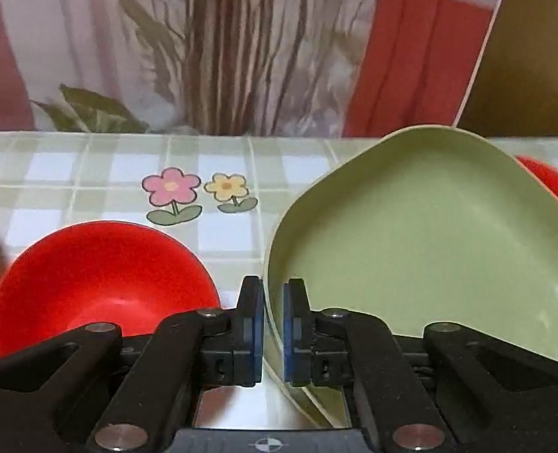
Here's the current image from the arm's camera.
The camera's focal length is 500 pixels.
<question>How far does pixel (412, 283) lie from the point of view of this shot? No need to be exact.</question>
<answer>0.20 m</answer>
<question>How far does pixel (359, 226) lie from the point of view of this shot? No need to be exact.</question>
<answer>0.20 m</answer>
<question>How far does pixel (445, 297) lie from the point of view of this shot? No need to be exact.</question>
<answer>0.20 m</answer>
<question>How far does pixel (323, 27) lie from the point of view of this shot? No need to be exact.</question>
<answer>0.35 m</answer>
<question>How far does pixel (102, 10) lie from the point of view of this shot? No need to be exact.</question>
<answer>0.32 m</answer>
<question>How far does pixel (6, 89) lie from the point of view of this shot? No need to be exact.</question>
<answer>0.37 m</answer>
